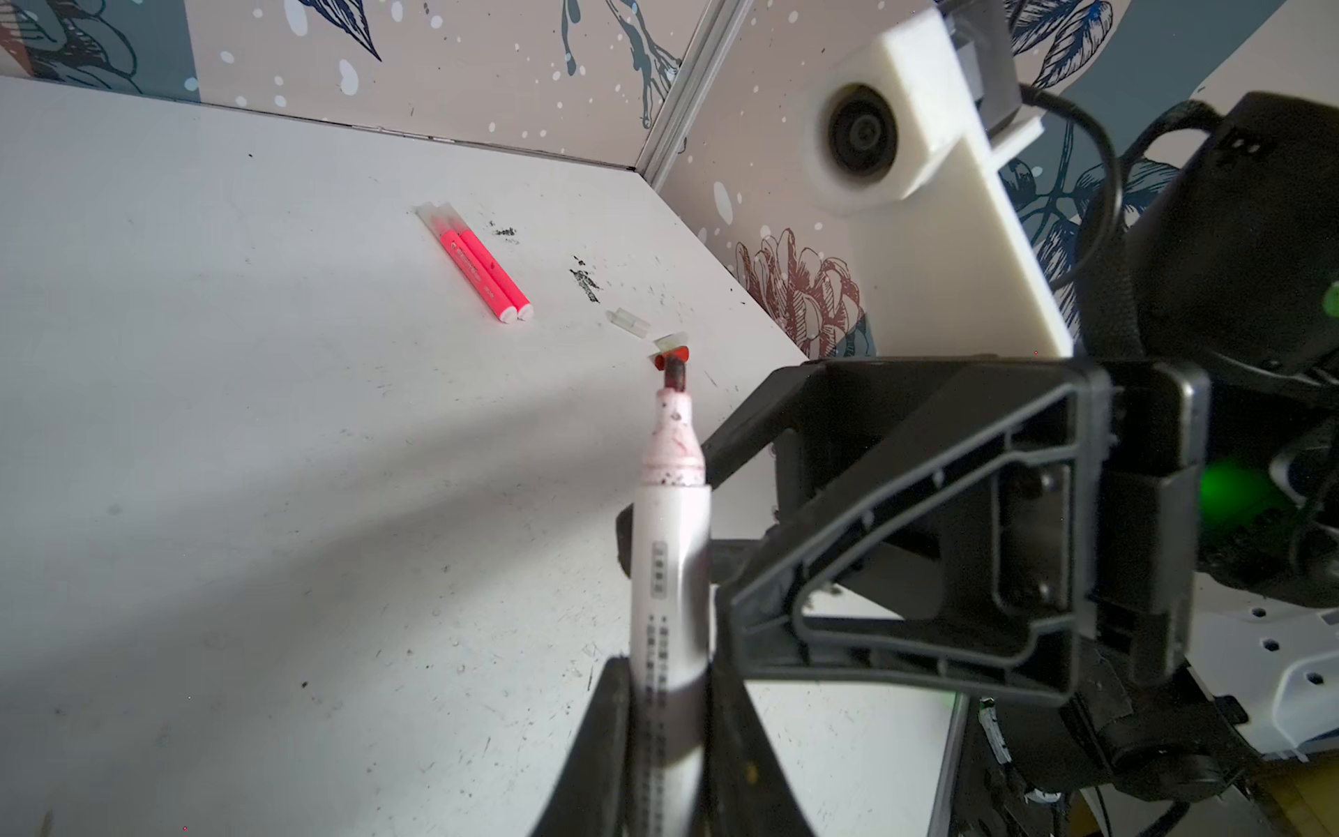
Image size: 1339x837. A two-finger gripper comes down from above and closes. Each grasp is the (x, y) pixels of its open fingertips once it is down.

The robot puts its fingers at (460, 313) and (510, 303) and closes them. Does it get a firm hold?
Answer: No

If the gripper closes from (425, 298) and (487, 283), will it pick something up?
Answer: No

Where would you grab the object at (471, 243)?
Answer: [[457, 296], [520, 280]]

